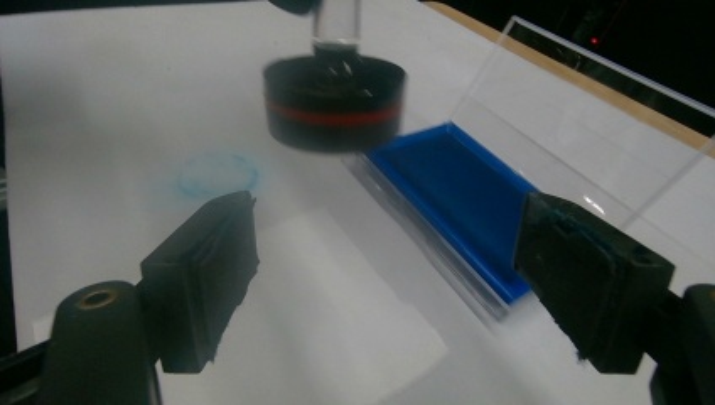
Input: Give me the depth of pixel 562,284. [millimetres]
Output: 78mm.
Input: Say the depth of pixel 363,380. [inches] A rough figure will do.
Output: Close to 6in.
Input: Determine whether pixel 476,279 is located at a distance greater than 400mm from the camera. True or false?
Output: false
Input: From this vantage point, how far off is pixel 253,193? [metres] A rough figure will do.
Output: The depth is 0.23m.
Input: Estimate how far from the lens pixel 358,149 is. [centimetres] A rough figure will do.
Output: Maybe 13cm.
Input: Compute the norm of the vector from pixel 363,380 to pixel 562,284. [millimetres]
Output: ~106mm
